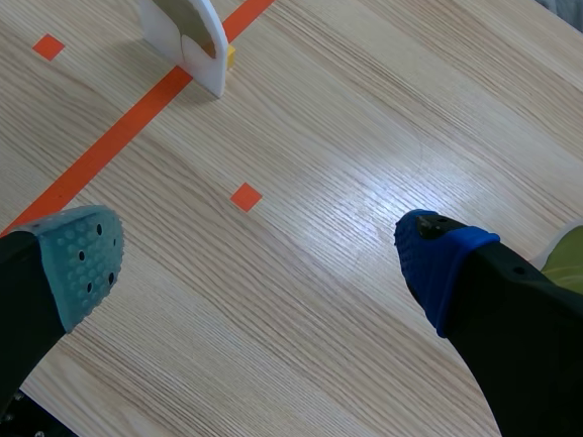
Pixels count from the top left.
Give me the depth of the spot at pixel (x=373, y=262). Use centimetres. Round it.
about 34 cm

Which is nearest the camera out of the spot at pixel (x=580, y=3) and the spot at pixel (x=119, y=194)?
the spot at pixel (x=119, y=194)

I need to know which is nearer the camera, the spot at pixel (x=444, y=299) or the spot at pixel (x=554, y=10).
the spot at pixel (x=444, y=299)

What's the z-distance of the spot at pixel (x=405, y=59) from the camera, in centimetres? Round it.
about 40 cm

